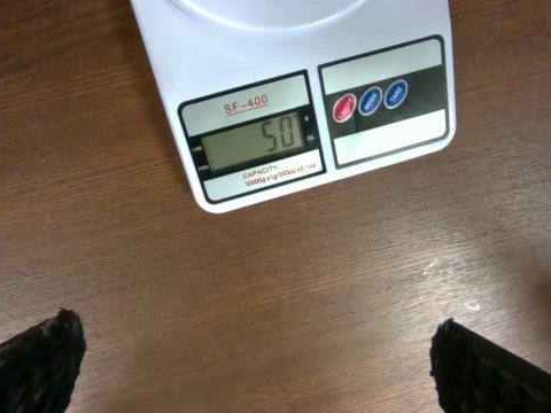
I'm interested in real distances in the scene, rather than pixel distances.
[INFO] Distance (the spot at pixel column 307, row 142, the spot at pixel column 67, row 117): 13 cm
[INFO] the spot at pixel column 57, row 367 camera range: 8 cm
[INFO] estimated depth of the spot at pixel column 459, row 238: 25 cm
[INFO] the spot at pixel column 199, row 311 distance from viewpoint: 23 cm
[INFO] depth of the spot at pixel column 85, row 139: 20 cm
